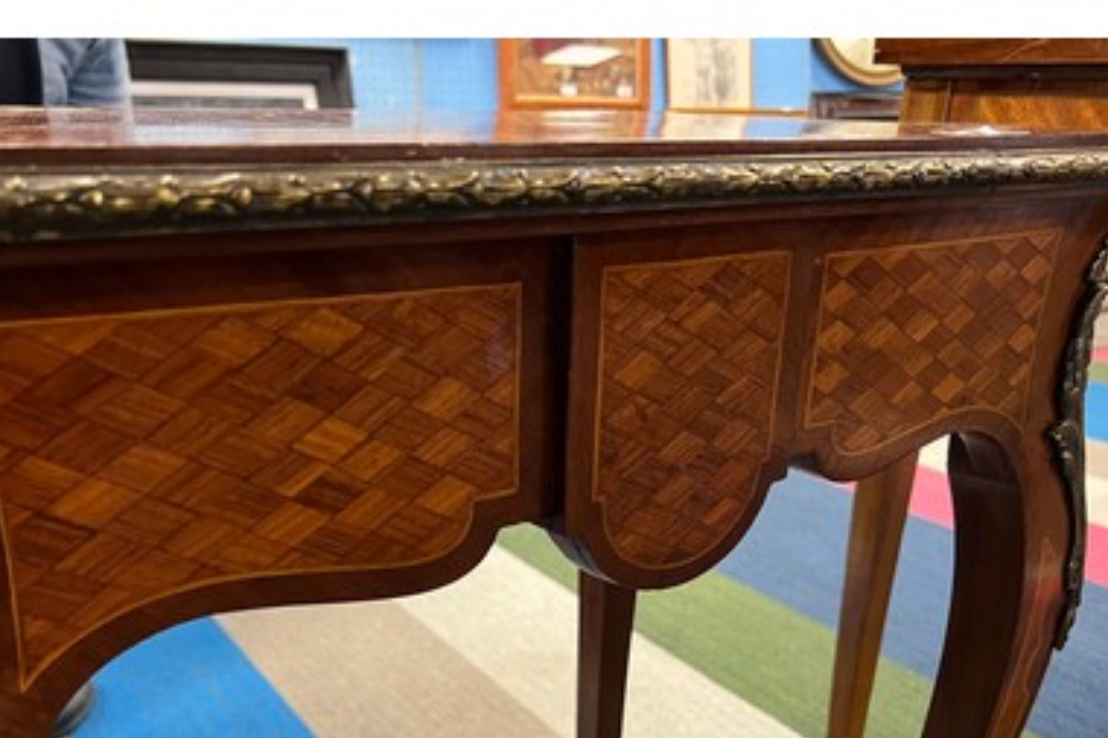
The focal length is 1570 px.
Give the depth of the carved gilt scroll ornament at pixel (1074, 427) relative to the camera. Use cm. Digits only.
83.5
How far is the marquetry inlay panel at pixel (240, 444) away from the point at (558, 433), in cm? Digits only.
14.2
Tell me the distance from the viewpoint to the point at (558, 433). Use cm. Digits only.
69.0
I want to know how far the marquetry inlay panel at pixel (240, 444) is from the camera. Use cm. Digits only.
63.3
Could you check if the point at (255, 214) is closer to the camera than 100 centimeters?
Yes
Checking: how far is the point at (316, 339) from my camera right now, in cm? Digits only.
63.3
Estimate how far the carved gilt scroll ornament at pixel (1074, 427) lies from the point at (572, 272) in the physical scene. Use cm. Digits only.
32.5
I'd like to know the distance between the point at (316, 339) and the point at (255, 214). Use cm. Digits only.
6.0
